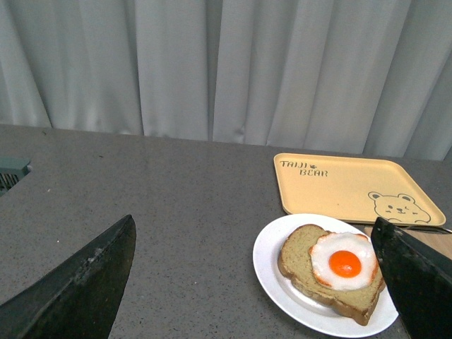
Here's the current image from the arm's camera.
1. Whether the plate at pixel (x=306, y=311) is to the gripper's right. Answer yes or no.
Yes.
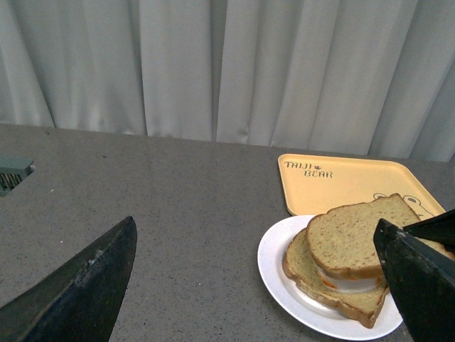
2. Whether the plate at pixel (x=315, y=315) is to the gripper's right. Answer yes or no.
Yes.
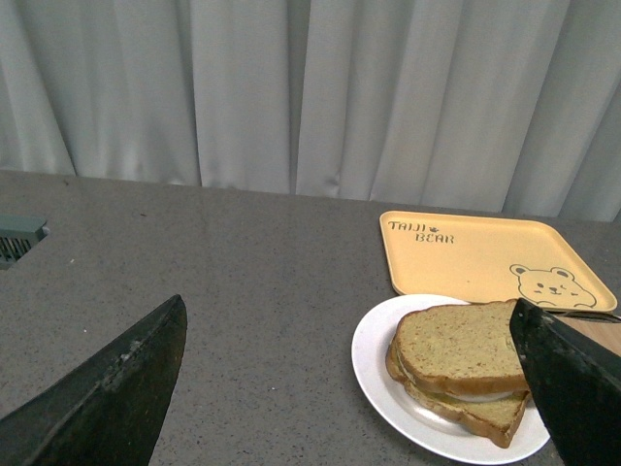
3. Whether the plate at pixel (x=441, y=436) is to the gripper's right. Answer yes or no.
Yes.
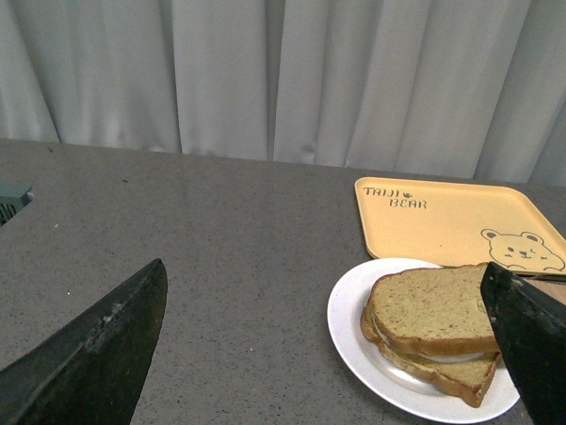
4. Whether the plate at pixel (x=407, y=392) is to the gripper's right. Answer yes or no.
Yes.
